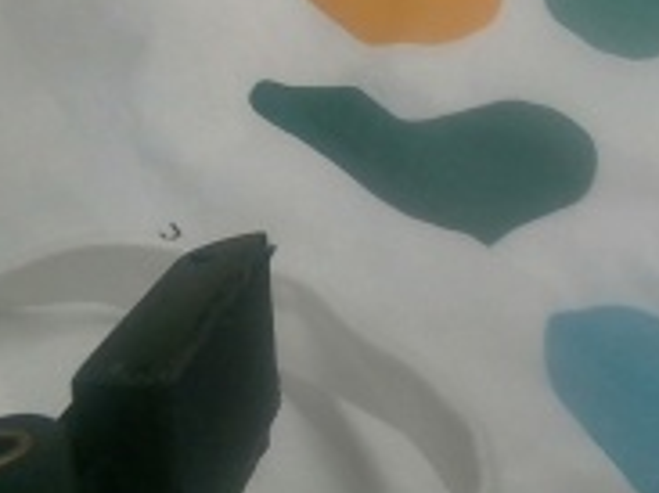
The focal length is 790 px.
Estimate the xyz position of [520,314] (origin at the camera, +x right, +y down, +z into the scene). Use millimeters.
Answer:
(50, 18, 201)

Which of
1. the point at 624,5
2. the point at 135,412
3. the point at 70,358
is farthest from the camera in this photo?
the point at 624,5

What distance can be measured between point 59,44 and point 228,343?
0.243 meters

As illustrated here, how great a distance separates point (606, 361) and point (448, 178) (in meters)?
0.083

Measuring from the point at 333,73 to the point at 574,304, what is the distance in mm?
137

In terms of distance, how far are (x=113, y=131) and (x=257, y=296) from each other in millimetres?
190

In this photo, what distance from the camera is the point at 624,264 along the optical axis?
228 millimetres

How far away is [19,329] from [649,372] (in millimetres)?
160

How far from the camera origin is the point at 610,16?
0.295 metres

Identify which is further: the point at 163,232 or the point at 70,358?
the point at 163,232

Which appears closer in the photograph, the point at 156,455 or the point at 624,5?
the point at 156,455

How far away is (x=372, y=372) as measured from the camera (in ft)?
0.601

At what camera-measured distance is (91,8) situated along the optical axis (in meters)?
0.305

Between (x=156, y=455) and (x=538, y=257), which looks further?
(x=538, y=257)

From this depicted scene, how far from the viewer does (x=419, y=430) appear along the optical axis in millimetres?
179

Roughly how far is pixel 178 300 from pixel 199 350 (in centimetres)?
1.1

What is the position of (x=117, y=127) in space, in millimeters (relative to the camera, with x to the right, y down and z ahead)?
(-68, -39, 267)

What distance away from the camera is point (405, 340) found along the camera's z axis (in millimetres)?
197

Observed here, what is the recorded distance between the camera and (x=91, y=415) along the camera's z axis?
71 mm

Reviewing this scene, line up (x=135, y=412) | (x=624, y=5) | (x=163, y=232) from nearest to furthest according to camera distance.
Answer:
(x=135, y=412)
(x=163, y=232)
(x=624, y=5)

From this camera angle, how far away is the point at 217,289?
8.6 centimetres

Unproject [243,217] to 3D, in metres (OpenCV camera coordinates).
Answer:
(-0.024, -0.008, 0.232)

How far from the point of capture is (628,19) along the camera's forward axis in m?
0.292
